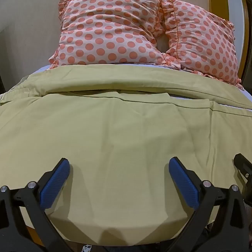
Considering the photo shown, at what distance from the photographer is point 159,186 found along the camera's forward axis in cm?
8.8

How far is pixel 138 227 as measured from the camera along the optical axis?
6.3cm

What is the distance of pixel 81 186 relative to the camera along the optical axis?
0.09 m

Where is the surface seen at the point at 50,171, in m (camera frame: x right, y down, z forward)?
(-0.057, 0.035, 0.072)

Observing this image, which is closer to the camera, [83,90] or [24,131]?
[24,131]

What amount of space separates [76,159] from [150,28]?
50.4 cm

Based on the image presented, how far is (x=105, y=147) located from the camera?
0.11 m

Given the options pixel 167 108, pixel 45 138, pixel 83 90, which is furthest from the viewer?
pixel 83 90

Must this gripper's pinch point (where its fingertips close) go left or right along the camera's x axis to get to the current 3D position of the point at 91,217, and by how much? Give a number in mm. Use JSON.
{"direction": "left", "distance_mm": 18}

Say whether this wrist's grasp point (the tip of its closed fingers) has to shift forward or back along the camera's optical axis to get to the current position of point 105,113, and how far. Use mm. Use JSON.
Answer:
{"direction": "forward", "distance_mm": 23}

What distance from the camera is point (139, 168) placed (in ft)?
0.32

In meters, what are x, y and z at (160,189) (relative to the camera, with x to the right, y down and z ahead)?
(0.029, 0.053, 0.086)

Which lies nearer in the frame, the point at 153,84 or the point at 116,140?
the point at 116,140

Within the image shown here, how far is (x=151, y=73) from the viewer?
28.4cm

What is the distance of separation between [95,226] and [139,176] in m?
0.06

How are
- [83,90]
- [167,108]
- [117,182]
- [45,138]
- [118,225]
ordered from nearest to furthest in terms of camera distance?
[118,225] → [117,182] → [45,138] → [167,108] → [83,90]

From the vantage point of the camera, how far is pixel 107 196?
0.08 metres

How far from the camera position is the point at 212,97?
0.20m

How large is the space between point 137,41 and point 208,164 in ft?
1.32

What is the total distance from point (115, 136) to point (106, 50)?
1.053 feet

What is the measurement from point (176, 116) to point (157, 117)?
2.8 cm

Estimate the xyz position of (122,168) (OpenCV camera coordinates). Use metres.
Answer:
(-0.003, 0.037, 0.098)

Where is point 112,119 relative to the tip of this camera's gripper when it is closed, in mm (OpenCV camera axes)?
(-10, -44, 15)

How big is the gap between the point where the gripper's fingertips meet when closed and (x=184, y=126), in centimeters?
8.7

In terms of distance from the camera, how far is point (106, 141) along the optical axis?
0.12 metres

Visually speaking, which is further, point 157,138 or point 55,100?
point 55,100

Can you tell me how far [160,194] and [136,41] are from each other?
42.2 centimetres
